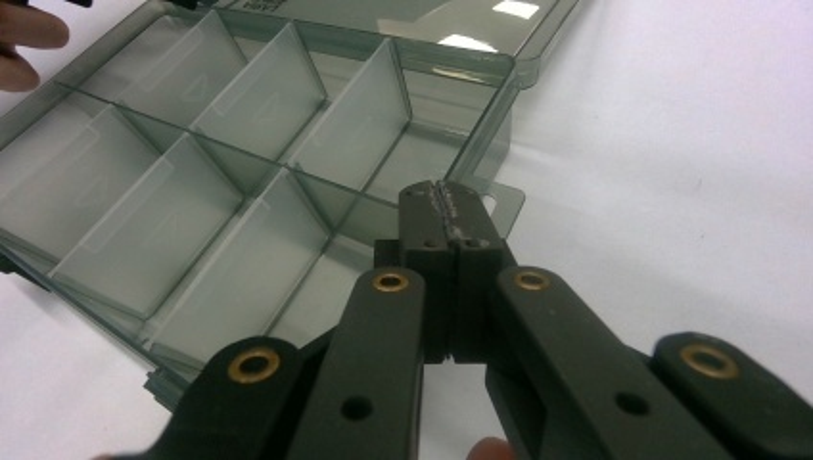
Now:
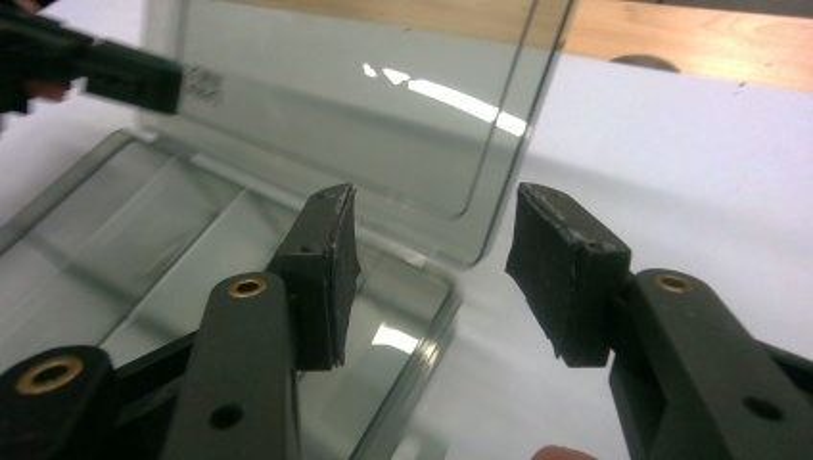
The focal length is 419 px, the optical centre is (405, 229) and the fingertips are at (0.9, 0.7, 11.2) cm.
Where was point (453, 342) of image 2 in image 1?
[508, 156]
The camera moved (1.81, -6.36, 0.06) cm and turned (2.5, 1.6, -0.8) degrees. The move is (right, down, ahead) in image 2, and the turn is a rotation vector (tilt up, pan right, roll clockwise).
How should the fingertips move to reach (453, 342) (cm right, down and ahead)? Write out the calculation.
Match in image 1: (508, 156)
Lens distortion: small
With the camera's turn undone = (508, 156) rotated by (-2.5, -1.6, 0.8) degrees = (496, 176)
Shift in y = 176 − 342 = -166 px
Pixels from centre = 176 − 229 = -53 px
Depth = (focal length × move down − pixels from centre × move ahead) / shift = (419 × (-6.36) − (-53) × 0.06) / (-166) = (-2664.84 − (-3.18)) / (-166) = -2661.66 / (-166) = 16.0 cm
Right of the camera = (x − centre x) × depth / focal length = (453 − 405) × 16.0 / 419 = 1.8 cm
Down from the camera = (y − centre y) × depth / focal length = (342 − 229) × 16.0 / 419 = 4.3 cm
Offset = (right, down, depth) − fingertips = (1.8, 4.3, 16.0) − (0.9, 0.7, 11.2) = (0.9, 3.6, 4.8) cm
Between the fingers? no
